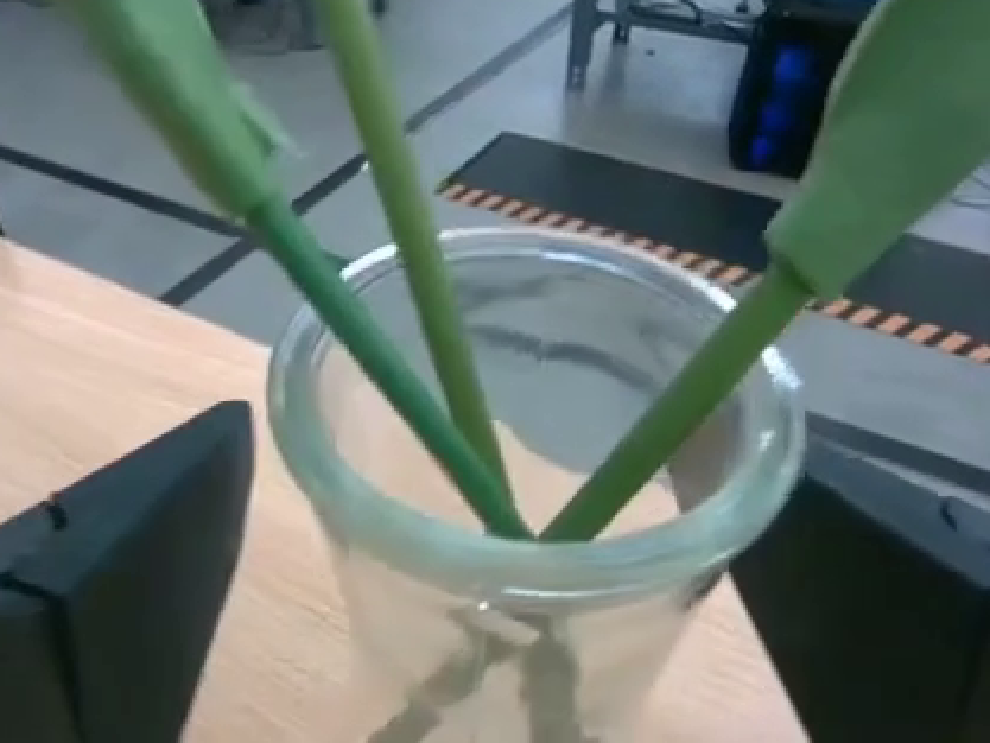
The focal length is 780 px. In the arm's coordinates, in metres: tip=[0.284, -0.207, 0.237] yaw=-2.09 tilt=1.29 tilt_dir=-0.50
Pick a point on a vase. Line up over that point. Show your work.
Vase: at (516, 634)
Going straight down, the gripper lands: below the image
Offset right in the image ≈ 0.000 m
Offset up in the image ≈ -0.031 m (measured parallel to the ground, though from here the point appears above the landing spot)
Image right, in the arm's axes = (cos(yaw), sin(yaw)) = (cos(-2.09), sin(-2.09)) = (-0.496, -0.868)
Image up, in the arm's axes = (-sin(yaw), cos(yaw)) = (0.868, -0.496)
Move = offset right × image right + offset up × image up = 0.000 × (-0.496, -0.868) + (-0.031) × (0.868, -0.496) = (-0.027, 0.015) m
Target = tip + move = (0.284, -0.207) + (-0.027, 0.015) = (0.257, -0.192) m
Distance to move = √((-0.027)² + 0.015²) = 0.031 m
Already lined up (within 0.02 m)? 0.031 ≥ 0.02, so no
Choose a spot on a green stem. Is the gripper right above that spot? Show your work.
Green stem: at (718, 366)
Going straight down, the gripper lands: below the image
Offset right in the image ≈ 0.023 m
Offset up in the image ≈ -0.012 m (measured parallel to the ground, though from here the point appears above the landing spot)
Image right, in the arm's axes = (cos(yaw), sin(yaw)) = (cos(-2.09), sin(-2.09)) = (-0.496, -0.868)
Image up, in the arm's axes = (-sin(yaw), cos(yaw)) = (0.868, -0.496)
Move = offset right × image right + offset up × image up = 0.023 × (-0.496, -0.868) + (-0.012) × (0.868, -0.496) = (-0.022, -0.014) m
Target = tip + move = (0.284, -0.207) + (-0.022, -0.014) = (0.262, -0.221) m
Distance to move = √((-0.022)² + (-0.014)²) = 0.026 m
Lined up (within 0.02 m)? 0.026 ≥ 0.02, so no
